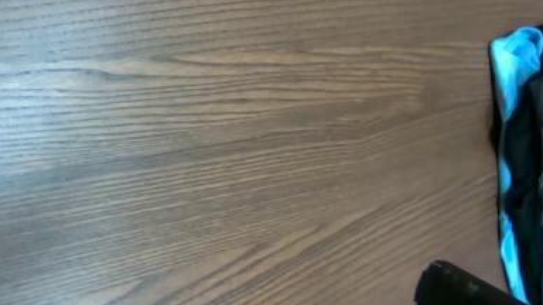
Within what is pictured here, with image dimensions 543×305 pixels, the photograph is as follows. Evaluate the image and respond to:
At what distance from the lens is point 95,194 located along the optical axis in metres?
0.31

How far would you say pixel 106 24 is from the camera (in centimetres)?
31.4

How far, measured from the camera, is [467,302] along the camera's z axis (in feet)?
0.28

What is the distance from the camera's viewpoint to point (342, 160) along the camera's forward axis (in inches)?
18.28

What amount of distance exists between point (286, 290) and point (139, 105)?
0.693ft

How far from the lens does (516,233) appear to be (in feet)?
2.08

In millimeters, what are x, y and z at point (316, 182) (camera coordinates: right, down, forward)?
(40, 27, 442)

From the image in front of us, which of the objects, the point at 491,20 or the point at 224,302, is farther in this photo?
the point at 491,20

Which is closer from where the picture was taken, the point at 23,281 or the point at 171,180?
the point at 23,281

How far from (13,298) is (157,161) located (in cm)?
13.3

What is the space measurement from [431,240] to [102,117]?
39.8cm

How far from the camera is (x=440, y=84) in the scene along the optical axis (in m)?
0.56

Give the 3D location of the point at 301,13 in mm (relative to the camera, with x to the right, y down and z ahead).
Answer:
(28, -130, 429)

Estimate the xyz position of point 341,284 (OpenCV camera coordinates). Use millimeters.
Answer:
(64, 125, 465)

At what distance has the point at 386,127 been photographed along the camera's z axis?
1.653 feet

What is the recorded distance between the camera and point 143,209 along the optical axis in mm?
336

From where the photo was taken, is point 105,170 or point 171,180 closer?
point 105,170

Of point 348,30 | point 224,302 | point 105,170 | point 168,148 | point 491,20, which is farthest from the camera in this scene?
point 491,20

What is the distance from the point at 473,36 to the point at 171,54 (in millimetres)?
420

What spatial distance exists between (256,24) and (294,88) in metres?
0.07

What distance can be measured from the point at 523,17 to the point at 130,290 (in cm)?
63.9

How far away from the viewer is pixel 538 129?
628 millimetres

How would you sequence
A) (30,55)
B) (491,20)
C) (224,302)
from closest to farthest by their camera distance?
1. (30,55)
2. (224,302)
3. (491,20)
